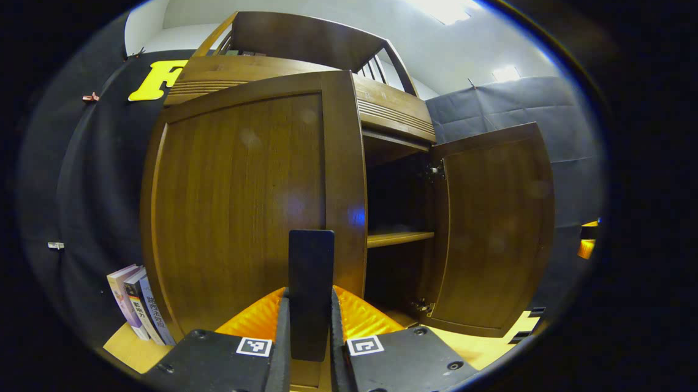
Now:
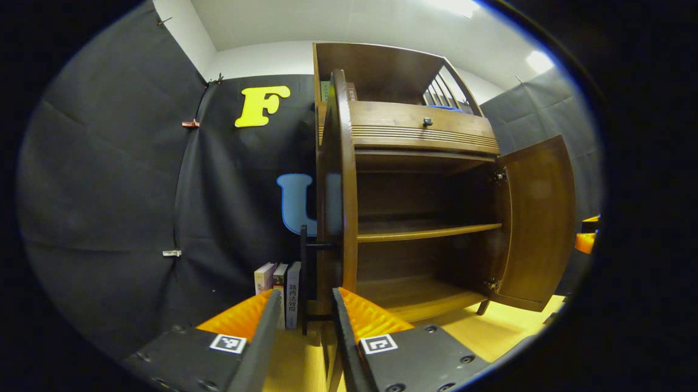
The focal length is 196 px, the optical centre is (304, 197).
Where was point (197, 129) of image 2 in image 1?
[94, 103]
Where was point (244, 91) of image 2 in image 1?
[153, 64]
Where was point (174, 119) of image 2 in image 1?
[79, 92]
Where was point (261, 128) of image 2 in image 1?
[151, 103]
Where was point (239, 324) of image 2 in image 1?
on the gripper
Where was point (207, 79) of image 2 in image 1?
[129, 53]
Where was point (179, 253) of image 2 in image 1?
[61, 245]
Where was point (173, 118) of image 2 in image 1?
[79, 91]
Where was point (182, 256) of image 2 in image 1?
[66, 249]
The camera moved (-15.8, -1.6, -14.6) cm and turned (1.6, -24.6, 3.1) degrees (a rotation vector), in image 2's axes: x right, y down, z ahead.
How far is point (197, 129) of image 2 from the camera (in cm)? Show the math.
Match in image 1: (94, 103)
Lens distortion: too large to triangulate
Depth by eye ≈ 88.8 cm
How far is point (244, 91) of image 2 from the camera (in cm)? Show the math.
Match in image 1: (153, 64)
Lens distortion: too large to triangulate
Depth by eye ≈ 96.9 cm
